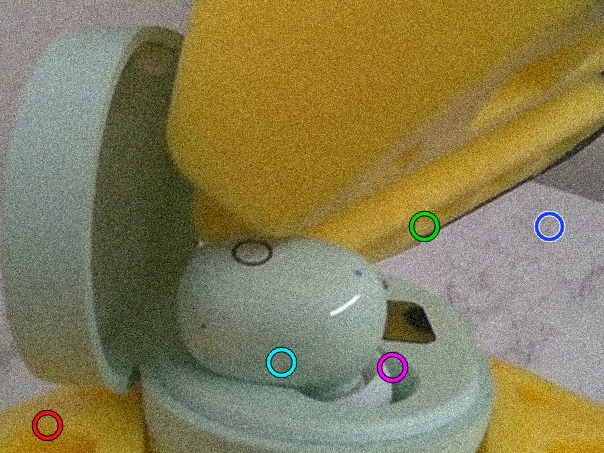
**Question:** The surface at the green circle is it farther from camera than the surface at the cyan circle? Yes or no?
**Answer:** Yes

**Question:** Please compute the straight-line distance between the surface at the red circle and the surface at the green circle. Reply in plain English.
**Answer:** Looks like 5.2 cm.

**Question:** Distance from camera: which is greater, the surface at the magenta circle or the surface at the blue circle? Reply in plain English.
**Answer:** That would be the surface at the blue circle.

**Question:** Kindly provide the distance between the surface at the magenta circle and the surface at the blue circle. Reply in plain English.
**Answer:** 60.0 cm

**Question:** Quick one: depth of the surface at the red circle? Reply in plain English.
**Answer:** Approximately 6.7 cm.

